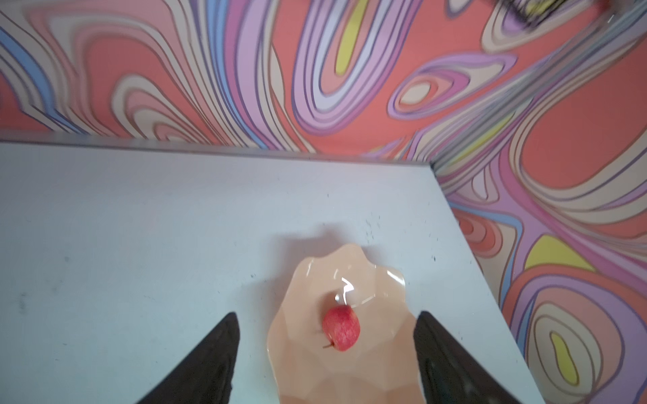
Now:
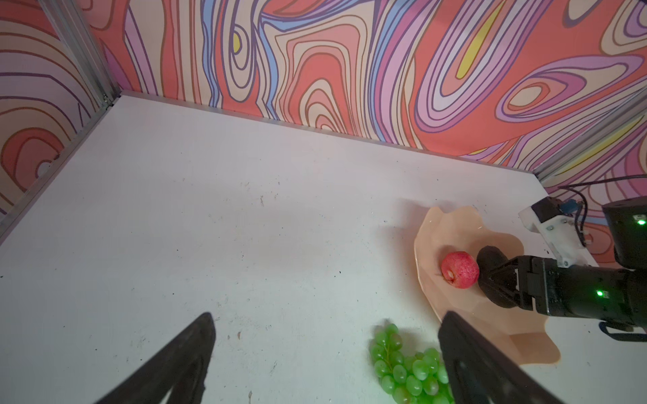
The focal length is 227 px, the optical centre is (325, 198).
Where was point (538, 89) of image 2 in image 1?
[427, 86]
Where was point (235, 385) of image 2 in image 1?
out of view
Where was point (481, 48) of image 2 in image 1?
[358, 37]
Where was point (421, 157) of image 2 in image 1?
[309, 167]
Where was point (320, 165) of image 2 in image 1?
[154, 208]
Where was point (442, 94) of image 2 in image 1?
[323, 91]
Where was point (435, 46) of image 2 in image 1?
[298, 31]
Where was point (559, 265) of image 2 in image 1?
moved
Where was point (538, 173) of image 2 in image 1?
[434, 163]
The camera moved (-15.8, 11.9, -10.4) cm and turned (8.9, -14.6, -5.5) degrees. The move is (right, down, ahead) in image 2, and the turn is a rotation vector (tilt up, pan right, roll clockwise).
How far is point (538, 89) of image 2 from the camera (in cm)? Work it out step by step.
Same point in image 1: (427, 86)
Lens distortion: small, but non-square pixels can throw off triangulation
Depth ~ 53.8 cm
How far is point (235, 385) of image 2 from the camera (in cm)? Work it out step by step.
Same point in image 1: out of view, so can't triangulate
Depth ~ 26.7 cm
